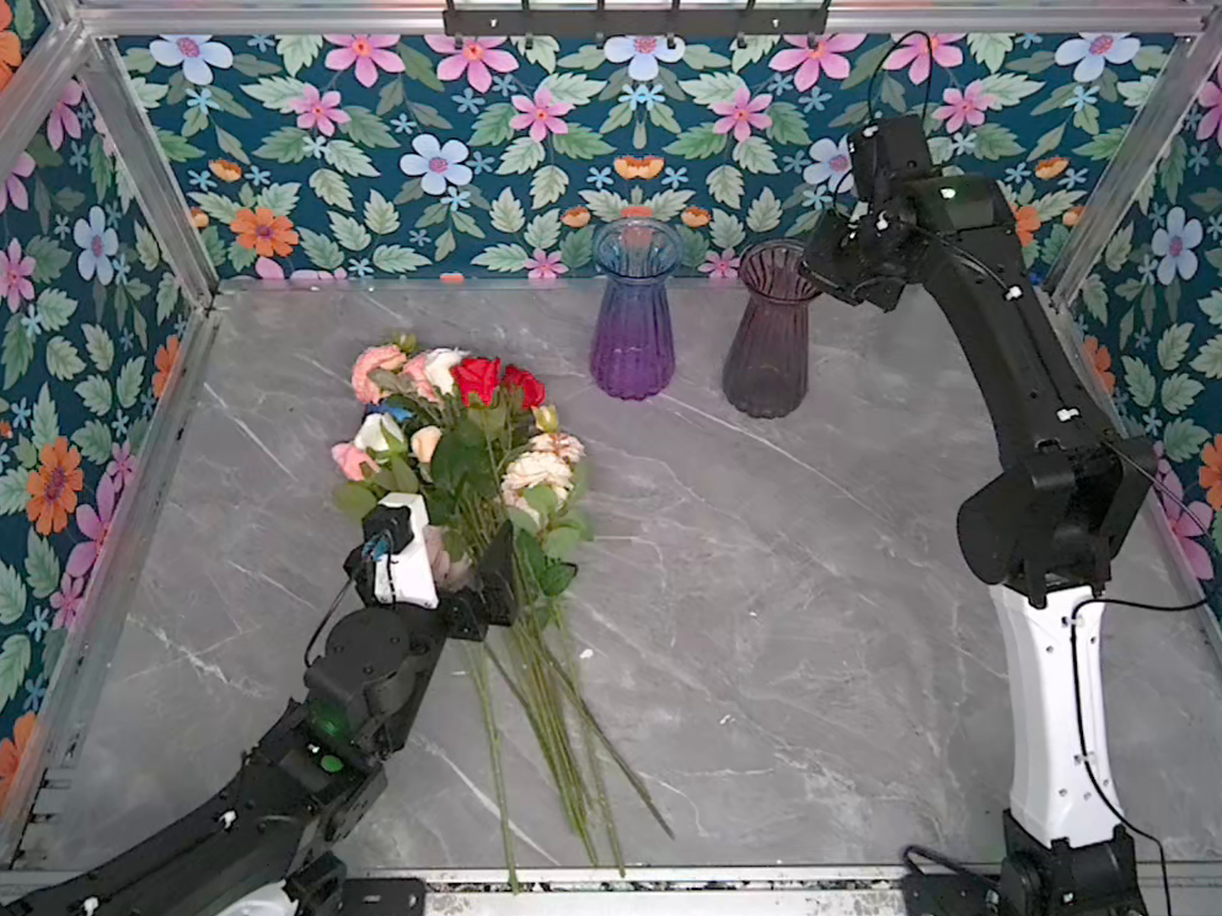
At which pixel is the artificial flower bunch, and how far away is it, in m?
(469, 446), 0.967 m
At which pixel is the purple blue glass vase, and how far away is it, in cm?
(632, 311), 97.0 cm
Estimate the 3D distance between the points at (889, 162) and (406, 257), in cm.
69.1
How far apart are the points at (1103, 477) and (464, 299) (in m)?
0.809
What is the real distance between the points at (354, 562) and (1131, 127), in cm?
100.2
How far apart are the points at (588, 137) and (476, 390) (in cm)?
34.8
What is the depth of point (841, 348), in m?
1.151
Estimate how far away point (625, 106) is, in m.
1.055
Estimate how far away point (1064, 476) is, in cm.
58.3
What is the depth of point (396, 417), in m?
1.022
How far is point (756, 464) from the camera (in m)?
1.050
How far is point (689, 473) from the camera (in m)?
1.040
